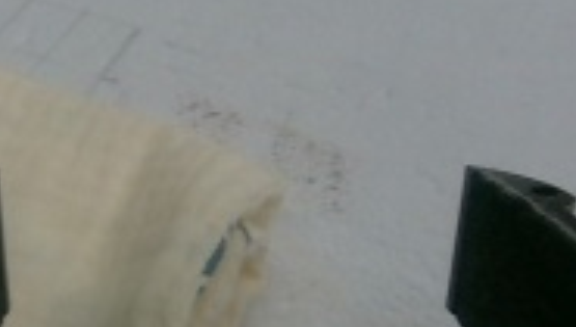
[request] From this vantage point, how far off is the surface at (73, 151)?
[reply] around 149 mm
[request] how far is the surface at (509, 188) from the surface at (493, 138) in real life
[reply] around 94 mm
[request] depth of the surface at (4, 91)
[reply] around 158 mm
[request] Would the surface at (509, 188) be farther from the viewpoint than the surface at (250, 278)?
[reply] no
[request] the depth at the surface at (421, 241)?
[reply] around 163 mm
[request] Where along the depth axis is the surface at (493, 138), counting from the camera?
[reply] around 188 mm
